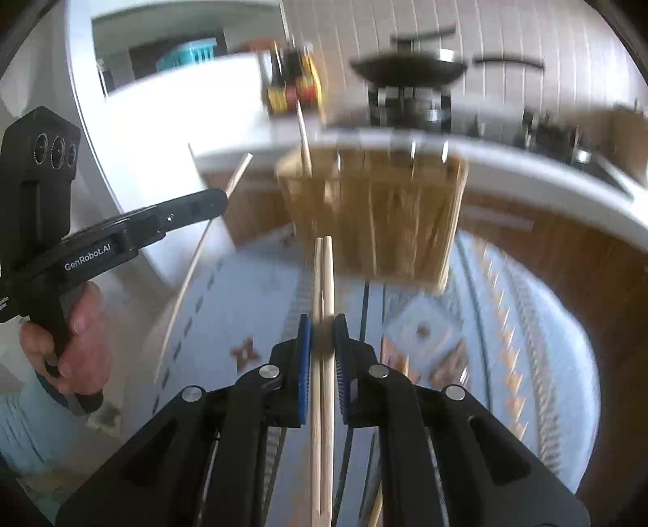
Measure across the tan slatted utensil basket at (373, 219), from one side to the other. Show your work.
Physical size ~ 15.1 cm
Edge pixels: (353, 278), (376, 148)
Apparent size = sqrt((376 - 353)**2 + (278 - 148)**2) = 132 px
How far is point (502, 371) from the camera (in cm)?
17.1
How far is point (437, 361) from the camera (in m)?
0.20
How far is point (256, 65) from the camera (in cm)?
60.7
